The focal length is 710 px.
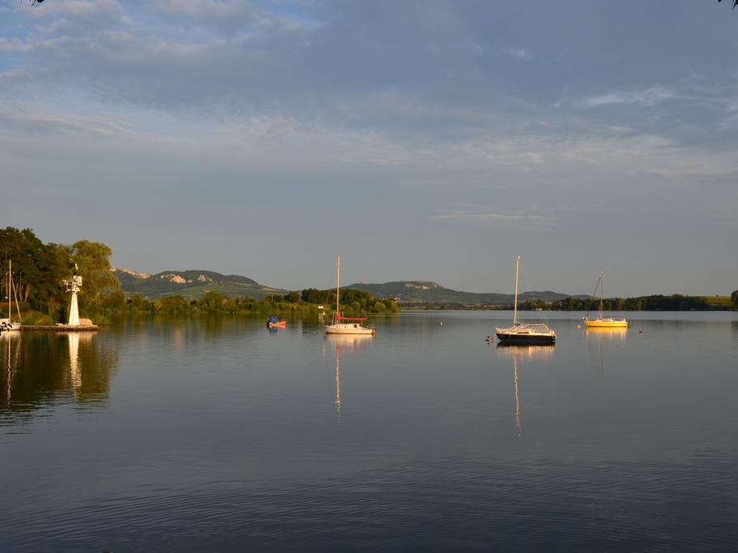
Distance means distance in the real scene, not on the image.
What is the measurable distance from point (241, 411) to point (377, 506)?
57.9 ft

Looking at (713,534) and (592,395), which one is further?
(592,395)

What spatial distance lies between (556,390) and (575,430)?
15.2 meters

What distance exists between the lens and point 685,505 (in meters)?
18.9

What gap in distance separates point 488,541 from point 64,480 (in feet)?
42.8

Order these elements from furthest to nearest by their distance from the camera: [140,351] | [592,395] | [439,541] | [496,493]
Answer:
[140,351]
[592,395]
[496,493]
[439,541]

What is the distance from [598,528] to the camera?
17002 millimetres

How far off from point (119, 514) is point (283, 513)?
4.17 m

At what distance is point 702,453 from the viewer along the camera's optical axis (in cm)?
2544

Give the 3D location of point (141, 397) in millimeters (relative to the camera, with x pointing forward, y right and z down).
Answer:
(40137, -12828, 6845)

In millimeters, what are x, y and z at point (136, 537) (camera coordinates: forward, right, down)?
(16485, -5381, 6048)

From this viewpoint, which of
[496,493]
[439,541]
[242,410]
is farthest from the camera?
[242,410]

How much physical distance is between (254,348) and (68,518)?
205 feet

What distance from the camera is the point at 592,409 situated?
36.8 meters

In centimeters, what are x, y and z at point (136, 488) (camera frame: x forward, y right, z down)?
(2064, -674, 615)

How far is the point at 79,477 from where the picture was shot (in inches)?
862

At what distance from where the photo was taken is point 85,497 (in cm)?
1974

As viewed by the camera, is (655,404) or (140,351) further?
(140,351)

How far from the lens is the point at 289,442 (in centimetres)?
2722

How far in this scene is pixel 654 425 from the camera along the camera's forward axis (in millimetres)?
31580

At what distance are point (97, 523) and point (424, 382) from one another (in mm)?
32627

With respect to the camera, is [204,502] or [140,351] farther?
[140,351]

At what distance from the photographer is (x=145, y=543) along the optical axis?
52.6 ft
